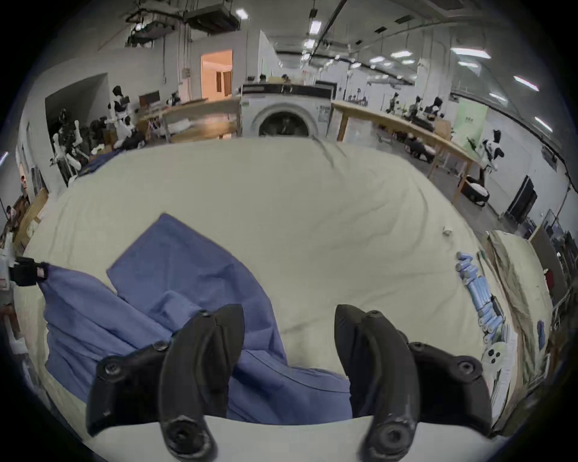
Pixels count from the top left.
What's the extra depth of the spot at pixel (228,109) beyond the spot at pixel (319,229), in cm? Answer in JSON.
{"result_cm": 77.2}
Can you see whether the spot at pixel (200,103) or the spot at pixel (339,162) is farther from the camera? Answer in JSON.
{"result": "spot at pixel (200,103)"}
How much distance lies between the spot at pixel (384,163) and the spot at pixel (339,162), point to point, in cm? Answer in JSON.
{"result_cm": 22.8}
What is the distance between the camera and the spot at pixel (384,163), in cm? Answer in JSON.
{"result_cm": 57.1}
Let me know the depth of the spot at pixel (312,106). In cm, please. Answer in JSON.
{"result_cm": 90.6}
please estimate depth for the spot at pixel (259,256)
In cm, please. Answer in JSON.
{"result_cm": 24.4}
